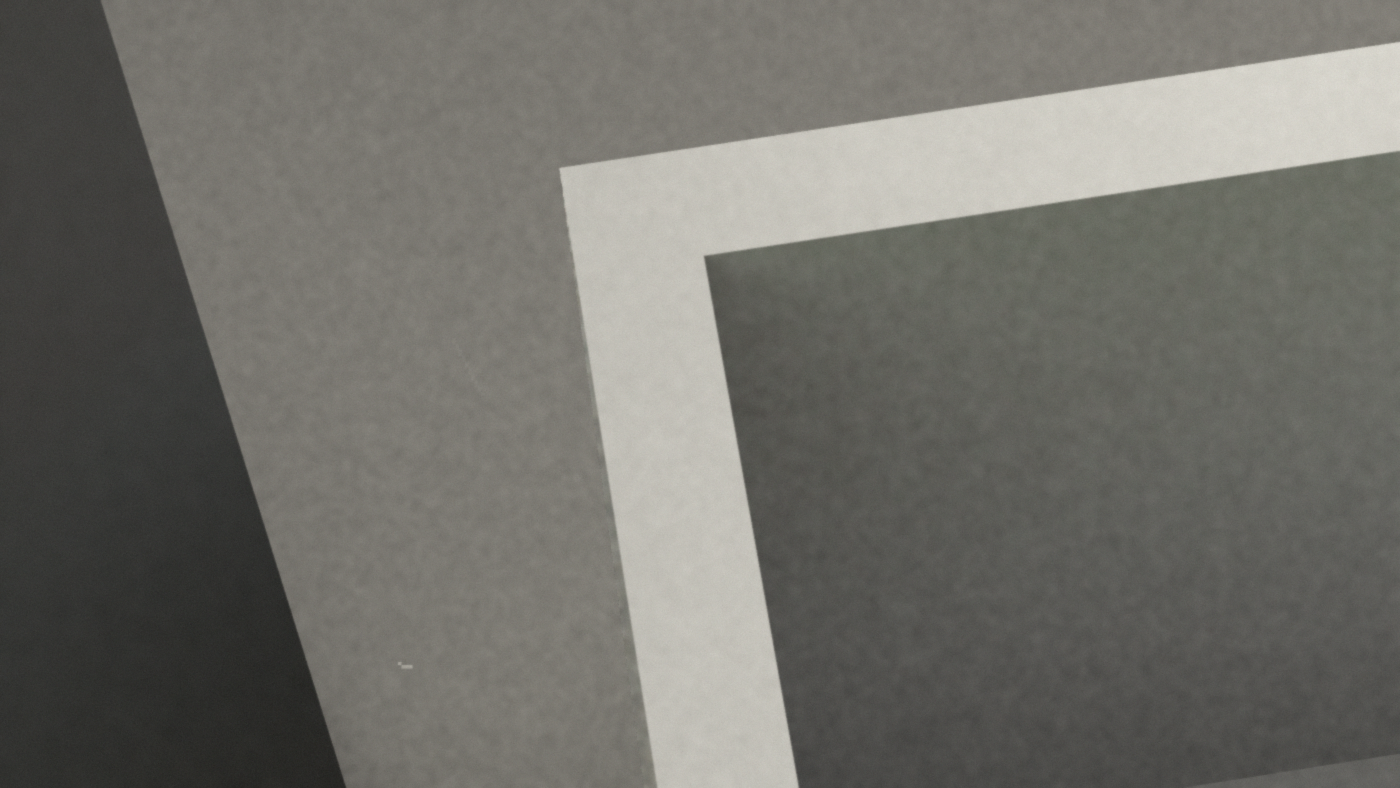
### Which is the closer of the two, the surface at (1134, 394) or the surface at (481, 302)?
The surface at (1134, 394) is nearer the lens.

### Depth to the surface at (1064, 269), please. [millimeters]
I'd say 409 mm.

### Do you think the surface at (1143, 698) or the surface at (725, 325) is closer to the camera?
That would be the surface at (725, 325).

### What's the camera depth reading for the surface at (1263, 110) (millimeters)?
Roughly 401 mm.

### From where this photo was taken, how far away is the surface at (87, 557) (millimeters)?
Roughly 432 mm from the viewpoint.

